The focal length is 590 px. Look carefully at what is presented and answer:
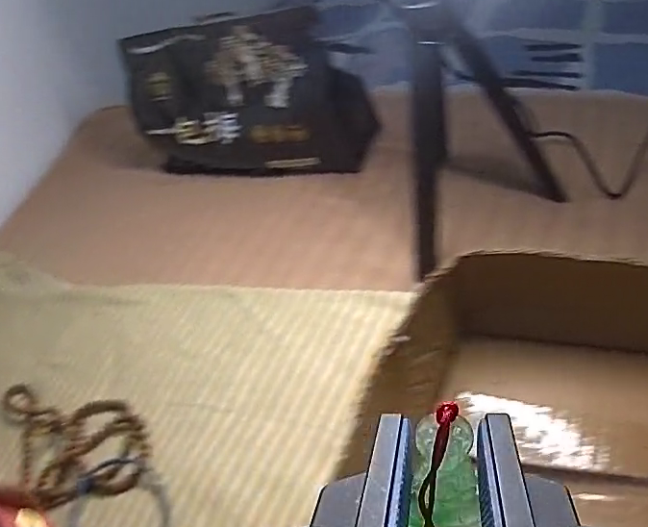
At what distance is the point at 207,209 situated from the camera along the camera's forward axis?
1.732 ft

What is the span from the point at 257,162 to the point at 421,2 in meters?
0.25

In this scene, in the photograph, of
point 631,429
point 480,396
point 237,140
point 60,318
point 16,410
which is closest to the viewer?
point 631,429

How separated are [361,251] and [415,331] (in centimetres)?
15.1

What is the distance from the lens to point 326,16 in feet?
2.81

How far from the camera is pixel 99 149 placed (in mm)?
697

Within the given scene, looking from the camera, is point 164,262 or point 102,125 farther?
point 102,125

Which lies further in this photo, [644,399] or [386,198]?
[386,198]

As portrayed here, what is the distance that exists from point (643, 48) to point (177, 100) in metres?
0.49

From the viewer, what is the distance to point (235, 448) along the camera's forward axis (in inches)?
13.07

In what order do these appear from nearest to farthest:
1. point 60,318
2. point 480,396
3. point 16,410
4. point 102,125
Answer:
point 480,396, point 16,410, point 60,318, point 102,125

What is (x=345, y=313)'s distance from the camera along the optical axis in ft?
1.25

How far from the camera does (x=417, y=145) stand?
1.180 feet

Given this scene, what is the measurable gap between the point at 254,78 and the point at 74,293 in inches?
9.48

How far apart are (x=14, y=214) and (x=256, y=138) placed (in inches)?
14.23

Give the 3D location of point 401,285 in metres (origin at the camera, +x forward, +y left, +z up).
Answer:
(0.389, -0.051, -0.014)

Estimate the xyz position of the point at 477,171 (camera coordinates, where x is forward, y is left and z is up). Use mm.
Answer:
(454, -120, 73)

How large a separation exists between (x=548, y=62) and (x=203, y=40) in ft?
1.16

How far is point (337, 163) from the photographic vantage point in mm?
495

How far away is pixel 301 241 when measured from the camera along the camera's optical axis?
45.3 cm

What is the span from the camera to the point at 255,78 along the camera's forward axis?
0.48 metres

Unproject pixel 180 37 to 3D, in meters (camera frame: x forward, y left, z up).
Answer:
(0.488, 0.133, 0.197)

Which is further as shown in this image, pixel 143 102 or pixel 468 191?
pixel 143 102
